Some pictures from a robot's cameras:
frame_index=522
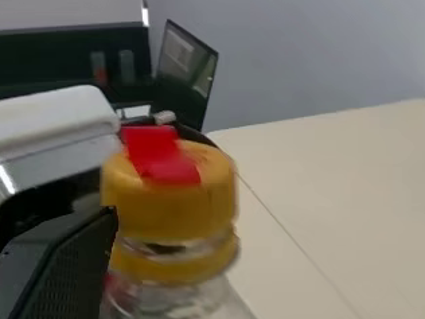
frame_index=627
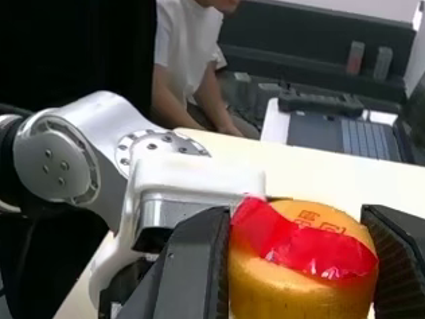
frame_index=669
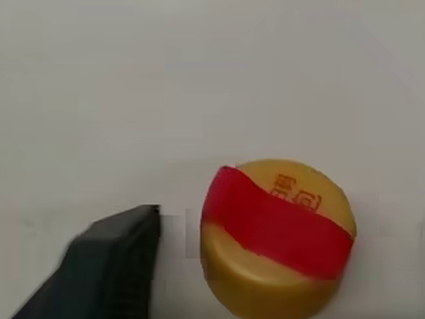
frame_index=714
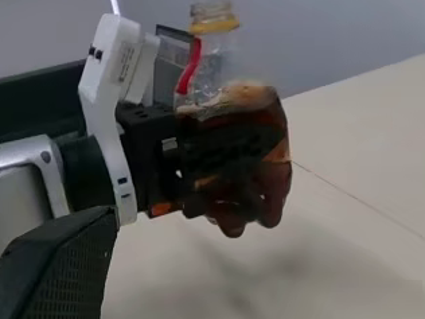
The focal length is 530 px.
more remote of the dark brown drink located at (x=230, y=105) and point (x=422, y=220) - Point (x=422, y=220)
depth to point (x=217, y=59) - 31.6 cm
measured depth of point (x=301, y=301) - 35.4 cm
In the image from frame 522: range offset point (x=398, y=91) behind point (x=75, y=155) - 72.7 cm
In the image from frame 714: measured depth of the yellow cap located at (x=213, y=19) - 31.1 cm
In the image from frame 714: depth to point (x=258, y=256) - 41.0 cm
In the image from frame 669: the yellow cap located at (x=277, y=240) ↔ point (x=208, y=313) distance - 2.0 cm
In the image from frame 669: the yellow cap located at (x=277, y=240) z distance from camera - 8.8 cm
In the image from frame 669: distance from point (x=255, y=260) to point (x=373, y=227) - 3.1 cm
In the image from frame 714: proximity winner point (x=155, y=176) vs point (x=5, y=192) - Point (x=5, y=192)
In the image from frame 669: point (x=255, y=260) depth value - 8.7 cm
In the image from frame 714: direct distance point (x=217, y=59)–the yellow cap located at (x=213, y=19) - 2.3 cm
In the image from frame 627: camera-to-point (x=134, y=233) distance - 19.0 cm
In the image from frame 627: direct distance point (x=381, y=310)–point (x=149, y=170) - 10.4 cm
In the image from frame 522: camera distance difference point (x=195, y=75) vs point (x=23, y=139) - 78.6 cm
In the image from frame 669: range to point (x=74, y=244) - 8.2 cm
